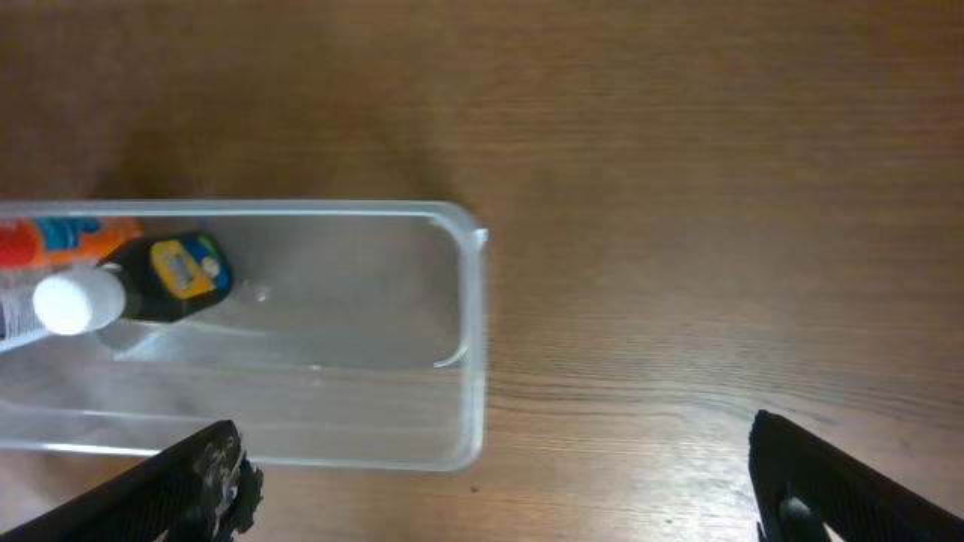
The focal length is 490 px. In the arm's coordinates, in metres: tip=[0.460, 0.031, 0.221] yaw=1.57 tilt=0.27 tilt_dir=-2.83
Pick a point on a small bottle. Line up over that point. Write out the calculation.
Small bottle: pixel (158, 279)
Going straight down, the gripper lands at: (509, 263)
Offset right in the picture ≈ -0.192 m
Offset up in the picture ≈ -0.001 m
Picture right, in the arm's axes = (cos(yaw), sin(yaw)) = (cos(1.57), sin(1.57)) = (0.001, 1.000)
Picture up, in the arm's axes = (-sin(yaw), cos(yaw)) = (-1.000, 0.001)
Move = offset right * picture right + offset up * picture up = -0.192 * (0.001, 1.000) + (-0.001) * (-1.000, 0.001) = (0.001, -0.192) m
Goal = tip + move = (0.460, 0.031) + (0.001, -0.192) = (0.461, -0.161) m
Length of the move = sqrt(0.001^2 + (-0.192)^2) = 0.192 m
Lined up before the move (within 0.02 m)? 0.192 >= 0.02, so no
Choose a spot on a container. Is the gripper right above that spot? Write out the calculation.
Container: pixel (333, 359)
Going straight down, the gripper lands at: (509, 263)
Offset right in the picture ≈ -0.123 m
Offset up in the picture ≈ -0.071 m
Picture right, in the arm's axes = (cos(yaw), sin(yaw)) = (cos(1.57), sin(1.57)) = (0.001, 1.000)
Picture up, in the arm's axes = (-sin(yaw), cos(yaw)) = (-1.000, 0.001)
Move = offset right * picture right + offset up * picture up = -0.123 * (0.001, 1.000) + (-0.071) * (-1.000, 0.001) = (0.071, -0.123) m
Goal = tip + move = (0.460, 0.031) + (0.071, -0.123) = (0.531, -0.092) m
Length of the move = sqrt(0.071^2 + (-0.123)^2) = 0.142 m
Lined up (within 0.02 m)? 0.142 >= 0.02, so no
